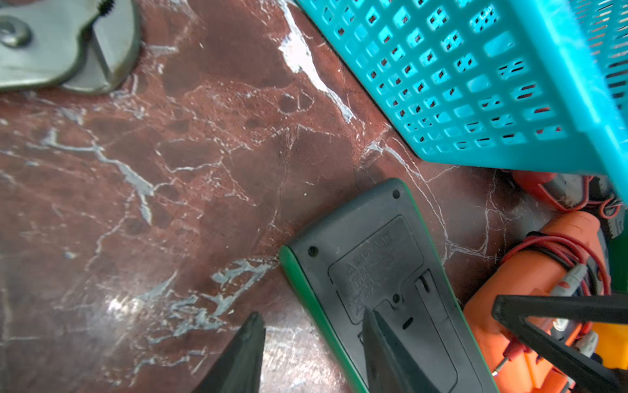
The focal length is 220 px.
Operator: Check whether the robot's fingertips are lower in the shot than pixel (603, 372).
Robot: no
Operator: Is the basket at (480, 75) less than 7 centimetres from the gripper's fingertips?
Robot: no
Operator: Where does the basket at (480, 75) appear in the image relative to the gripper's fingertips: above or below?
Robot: above
